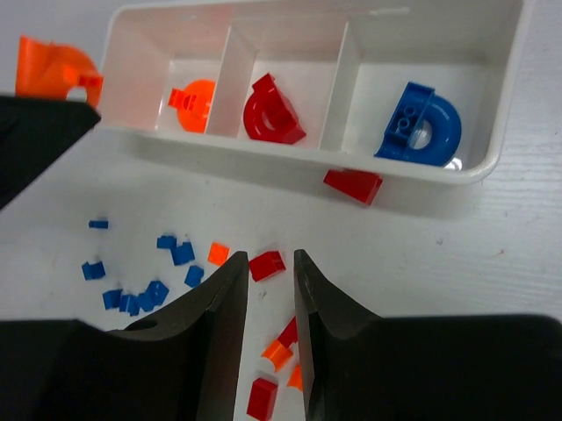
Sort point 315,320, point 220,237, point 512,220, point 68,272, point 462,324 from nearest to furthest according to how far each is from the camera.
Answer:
point 462,324 < point 315,320 < point 512,220 < point 220,237 < point 68,272

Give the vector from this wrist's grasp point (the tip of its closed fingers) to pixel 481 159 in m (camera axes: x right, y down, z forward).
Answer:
(0.098, -0.044, 0.011)

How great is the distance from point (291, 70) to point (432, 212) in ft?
0.478

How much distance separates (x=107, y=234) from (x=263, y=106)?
0.682 ft

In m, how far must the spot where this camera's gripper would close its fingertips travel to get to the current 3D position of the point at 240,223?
0.128

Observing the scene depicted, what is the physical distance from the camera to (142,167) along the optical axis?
326mm

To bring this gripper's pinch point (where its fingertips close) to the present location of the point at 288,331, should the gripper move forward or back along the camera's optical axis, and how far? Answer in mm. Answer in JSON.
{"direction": "forward", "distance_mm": 86}

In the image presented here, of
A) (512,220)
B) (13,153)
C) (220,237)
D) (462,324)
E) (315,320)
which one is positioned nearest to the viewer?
(462,324)

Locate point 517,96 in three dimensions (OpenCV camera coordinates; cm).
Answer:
(13.7, -6.8, 20.0)

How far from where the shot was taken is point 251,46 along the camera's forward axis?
0.875ft

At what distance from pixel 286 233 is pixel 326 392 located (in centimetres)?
19.6

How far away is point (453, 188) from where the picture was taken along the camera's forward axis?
210 millimetres

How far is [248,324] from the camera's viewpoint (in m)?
0.263

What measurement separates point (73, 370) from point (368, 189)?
201 millimetres

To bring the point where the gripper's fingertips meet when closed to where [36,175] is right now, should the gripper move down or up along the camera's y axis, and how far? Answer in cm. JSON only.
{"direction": "up", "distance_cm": 3.7}

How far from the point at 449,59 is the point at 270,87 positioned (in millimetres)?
116

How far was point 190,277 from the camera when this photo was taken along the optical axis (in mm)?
282

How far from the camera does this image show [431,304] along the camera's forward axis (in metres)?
0.209

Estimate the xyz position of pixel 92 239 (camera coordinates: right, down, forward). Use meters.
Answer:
(-0.192, 0.026, 0.349)

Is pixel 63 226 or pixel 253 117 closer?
pixel 253 117

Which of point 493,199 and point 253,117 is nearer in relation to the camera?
point 493,199

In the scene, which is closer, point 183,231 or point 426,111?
point 426,111

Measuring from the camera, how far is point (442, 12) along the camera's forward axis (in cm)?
18.1

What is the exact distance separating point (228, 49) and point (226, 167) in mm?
89

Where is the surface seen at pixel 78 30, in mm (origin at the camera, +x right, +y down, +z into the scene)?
(-233, -209, 392)

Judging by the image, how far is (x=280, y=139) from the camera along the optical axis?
0.243 metres

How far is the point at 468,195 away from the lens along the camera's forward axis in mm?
206
